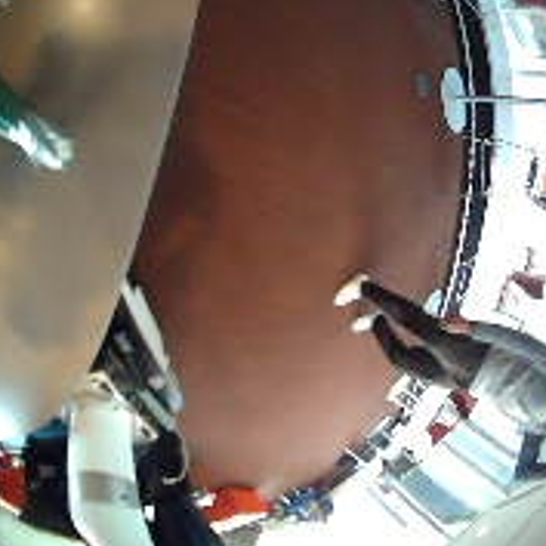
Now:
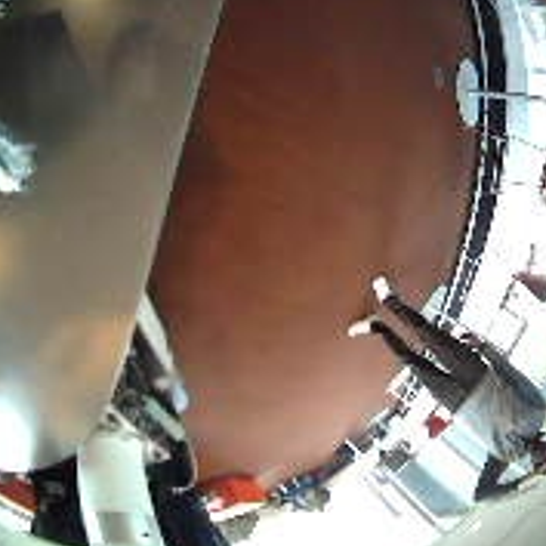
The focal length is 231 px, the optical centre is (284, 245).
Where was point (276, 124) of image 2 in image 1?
[264, 137]
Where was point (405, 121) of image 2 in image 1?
[390, 129]
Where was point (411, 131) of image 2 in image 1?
[397, 138]
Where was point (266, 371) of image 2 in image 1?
[263, 377]
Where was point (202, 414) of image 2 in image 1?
[201, 422]
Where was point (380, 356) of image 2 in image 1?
[378, 362]
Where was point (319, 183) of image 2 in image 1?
[307, 191]
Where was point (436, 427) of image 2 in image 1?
[439, 433]
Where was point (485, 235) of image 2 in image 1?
[478, 238]
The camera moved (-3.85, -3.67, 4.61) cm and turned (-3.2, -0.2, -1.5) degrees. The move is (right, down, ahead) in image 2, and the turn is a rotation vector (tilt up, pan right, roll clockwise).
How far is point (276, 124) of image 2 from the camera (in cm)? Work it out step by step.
In image 1: (264, 137)
Lens distortion: too large to triangulate
Estimated depth: about 91.5 cm
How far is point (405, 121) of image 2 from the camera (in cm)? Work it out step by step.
In image 1: (390, 129)
Lens distortion: too large to triangulate
Estimated depth: about 124.9 cm
